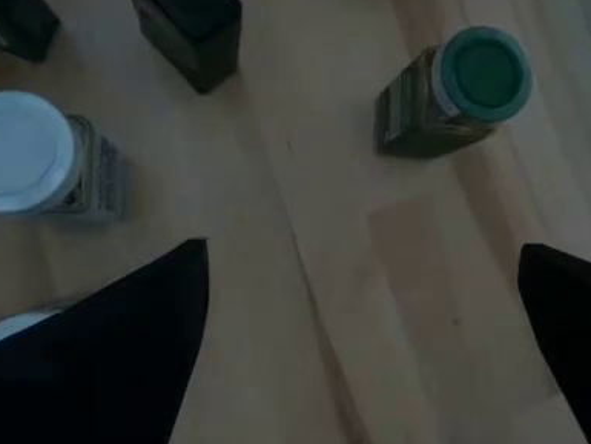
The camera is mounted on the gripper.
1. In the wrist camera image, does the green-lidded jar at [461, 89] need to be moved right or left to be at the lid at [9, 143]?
left
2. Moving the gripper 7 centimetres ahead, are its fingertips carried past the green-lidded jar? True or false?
false
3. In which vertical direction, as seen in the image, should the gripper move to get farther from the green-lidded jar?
down
